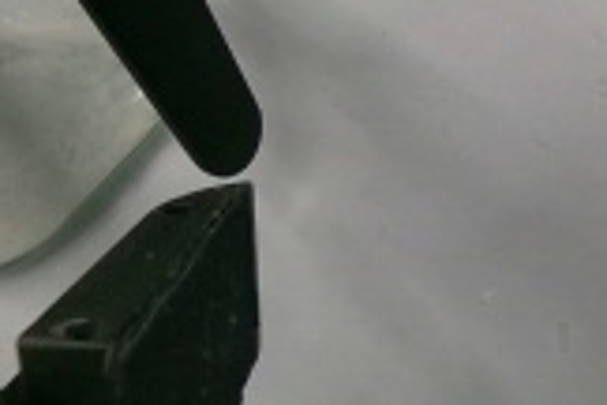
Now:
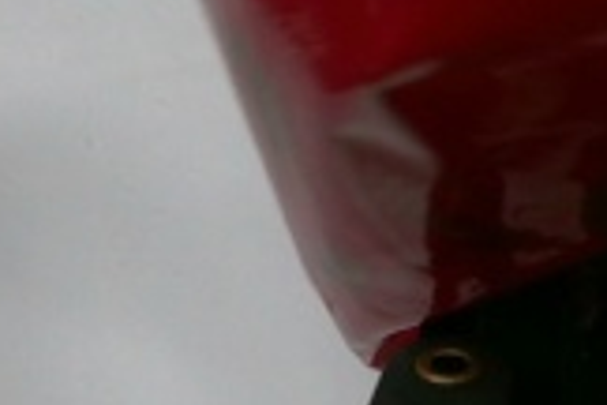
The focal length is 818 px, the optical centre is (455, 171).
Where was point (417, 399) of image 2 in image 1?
on the gripper
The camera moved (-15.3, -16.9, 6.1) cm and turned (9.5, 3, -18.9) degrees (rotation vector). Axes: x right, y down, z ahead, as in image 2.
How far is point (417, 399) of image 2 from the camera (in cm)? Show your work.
Same point in image 1: it moves with the camera, so can't triangulate
Depth by eye: about 7.0 cm
